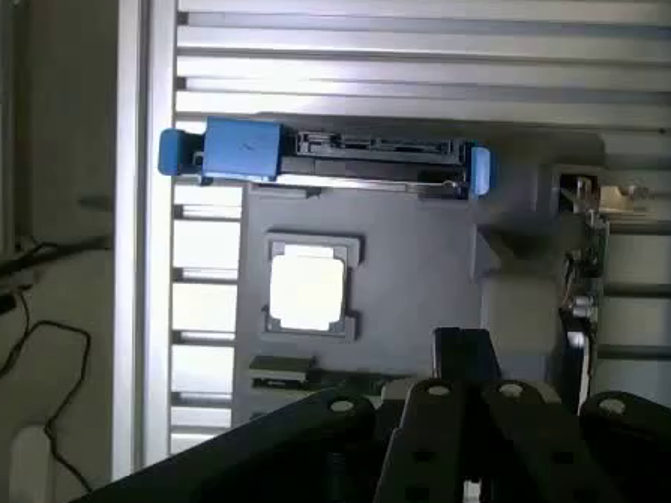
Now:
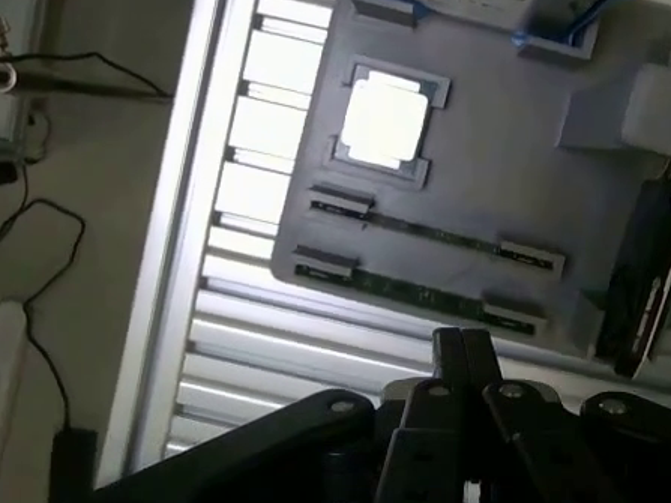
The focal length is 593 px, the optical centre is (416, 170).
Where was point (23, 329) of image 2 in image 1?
[48, 451]
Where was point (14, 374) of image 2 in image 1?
[47, 497]
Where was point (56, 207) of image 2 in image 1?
[59, 326]
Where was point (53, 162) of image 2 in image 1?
[48, 283]
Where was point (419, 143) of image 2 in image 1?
[343, 302]
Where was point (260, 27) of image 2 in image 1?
[181, 216]
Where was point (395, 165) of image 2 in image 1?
[325, 327]
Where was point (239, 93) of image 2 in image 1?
[173, 281]
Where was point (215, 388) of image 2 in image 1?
out of view
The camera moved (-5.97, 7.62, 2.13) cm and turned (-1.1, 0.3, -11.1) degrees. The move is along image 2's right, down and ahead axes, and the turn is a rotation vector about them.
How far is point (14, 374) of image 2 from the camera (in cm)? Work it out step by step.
In image 1: (47, 497)
Lens distortion: small
Without the rotation = (47, 497) rotated by (1.1, -0.3, 11.1) degrees = (-9, 407)
Parallax in y = 407 - 374 = 33 px
Pixels from centre = 407 - 170 = 237 px
Depth = (focal length * move down - pixels from centre * move ahead) / parallax = (593 * 7.62 - 237 * 2.13) / 33 = (4518.66 - 504.81) / 33 = 4013.85 / 33 = 121.6 cm
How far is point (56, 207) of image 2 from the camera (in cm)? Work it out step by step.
In image 1: (59, 326)
Lens distortion: small
Without the rotation = (59, 326) rotated by (1.1, -0.3, 11.1) degrees = (34, 243)
Parallax in y = 243 - 207 = 36 px
Pixels from centre = 243 - 170 = 73 px
Depth = (focal length * move down - pixels from centre * move ahead) / parallax = (593 * 7.62 - 73 * 2.13) / 36 = (4518.66 - 155.49) / 36 = 4363.17 / 36 = 121.2 cm
